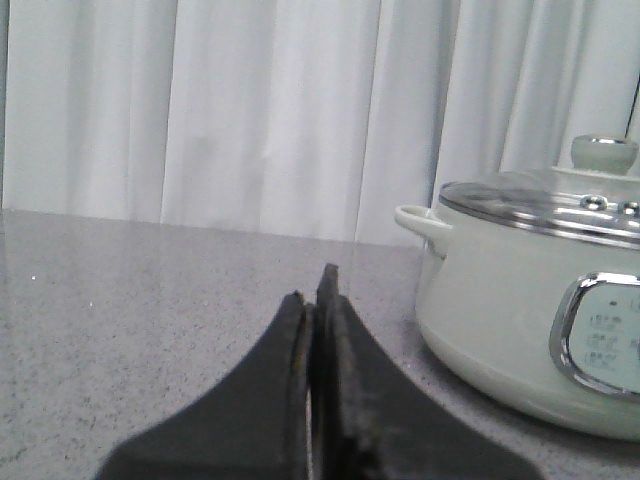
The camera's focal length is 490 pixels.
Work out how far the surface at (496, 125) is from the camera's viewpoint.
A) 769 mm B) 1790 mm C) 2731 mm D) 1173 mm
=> A
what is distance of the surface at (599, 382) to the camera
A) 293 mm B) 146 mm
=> A
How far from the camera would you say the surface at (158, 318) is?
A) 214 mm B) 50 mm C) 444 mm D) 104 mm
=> C
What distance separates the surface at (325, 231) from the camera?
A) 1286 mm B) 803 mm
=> B
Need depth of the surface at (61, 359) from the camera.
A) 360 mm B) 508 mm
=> A
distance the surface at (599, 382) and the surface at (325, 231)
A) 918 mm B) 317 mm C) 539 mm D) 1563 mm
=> C
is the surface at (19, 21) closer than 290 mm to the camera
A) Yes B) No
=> B
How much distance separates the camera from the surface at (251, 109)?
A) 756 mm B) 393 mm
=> A
